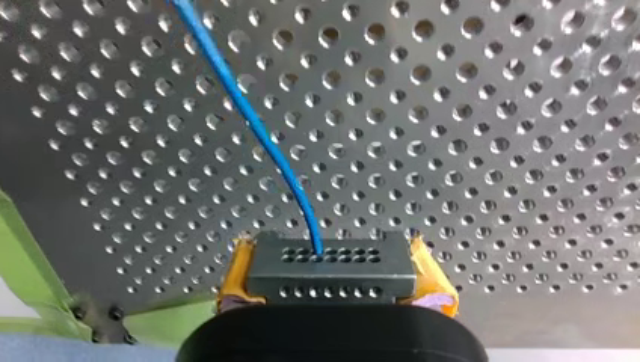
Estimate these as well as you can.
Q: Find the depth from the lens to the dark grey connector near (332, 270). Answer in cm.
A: Estimated at 11.2 centimetres.
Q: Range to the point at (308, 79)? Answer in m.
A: The point at (308, 79) sits about 0.211 metres away.
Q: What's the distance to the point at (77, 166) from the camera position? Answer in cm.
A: It's 25.3 centimetres away.
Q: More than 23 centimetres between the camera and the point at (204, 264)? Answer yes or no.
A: yes
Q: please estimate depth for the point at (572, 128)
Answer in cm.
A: 21.9 centimetres.
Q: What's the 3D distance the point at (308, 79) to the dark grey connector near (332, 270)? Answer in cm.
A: Roughly 12.3 centimetres in a straight line.
